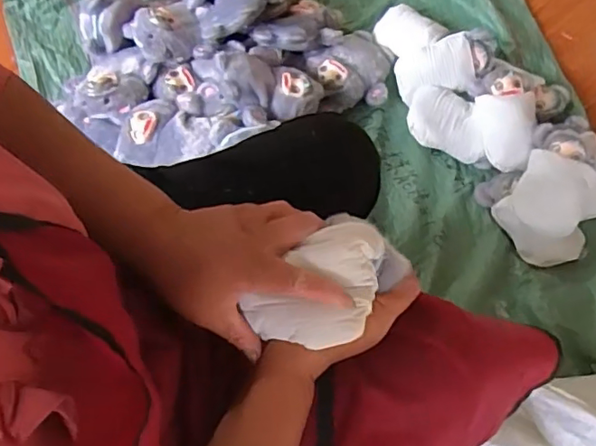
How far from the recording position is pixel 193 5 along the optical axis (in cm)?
101.2

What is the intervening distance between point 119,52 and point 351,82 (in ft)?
1.38

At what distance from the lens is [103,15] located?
3.036 feet

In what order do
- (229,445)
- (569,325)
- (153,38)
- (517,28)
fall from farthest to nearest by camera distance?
(517,28)
(153,38)
(569,325)
(229,445)

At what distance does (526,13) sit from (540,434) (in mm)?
815

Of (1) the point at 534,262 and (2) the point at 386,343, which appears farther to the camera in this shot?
(1) the point at 534,262

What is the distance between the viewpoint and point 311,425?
42.9cm

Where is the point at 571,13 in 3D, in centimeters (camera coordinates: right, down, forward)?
(54.8, -42.0, 109.6)

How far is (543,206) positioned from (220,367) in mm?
654

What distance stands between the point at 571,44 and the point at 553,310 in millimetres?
551

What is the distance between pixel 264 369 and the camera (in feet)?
1.34

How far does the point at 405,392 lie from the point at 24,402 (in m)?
0.28

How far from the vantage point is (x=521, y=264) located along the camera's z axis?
3.002ft

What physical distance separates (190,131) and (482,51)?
535 millimetres

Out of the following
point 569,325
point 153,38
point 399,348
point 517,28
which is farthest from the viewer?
point 517,28

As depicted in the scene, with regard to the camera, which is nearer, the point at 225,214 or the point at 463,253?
the point at 225,214

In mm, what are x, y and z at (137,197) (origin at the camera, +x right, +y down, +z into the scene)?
(-117, -19, 402)

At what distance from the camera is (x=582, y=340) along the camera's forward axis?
2.805 ft

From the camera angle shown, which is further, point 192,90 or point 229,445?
point 192,90

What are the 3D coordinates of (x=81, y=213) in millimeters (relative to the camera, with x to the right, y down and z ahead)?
(-142, -6, 365)

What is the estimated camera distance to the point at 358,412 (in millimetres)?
426

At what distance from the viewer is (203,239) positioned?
39.8 centimetres

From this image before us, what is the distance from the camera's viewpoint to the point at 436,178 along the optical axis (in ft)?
3.23
